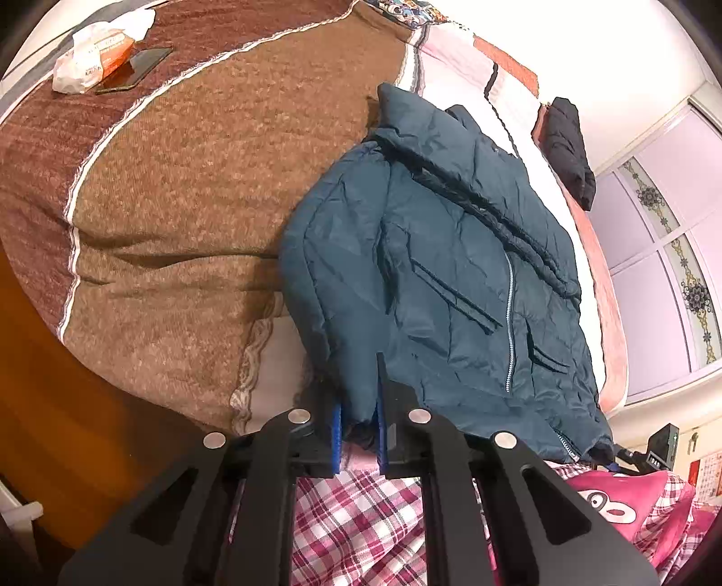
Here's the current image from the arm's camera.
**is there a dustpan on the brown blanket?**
No, there's no dustpan on the brown blanket.

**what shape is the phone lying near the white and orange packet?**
It's a flat, thin rectangle.

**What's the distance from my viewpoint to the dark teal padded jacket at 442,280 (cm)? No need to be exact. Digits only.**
25

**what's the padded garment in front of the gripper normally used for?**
keeping warm in cold weather

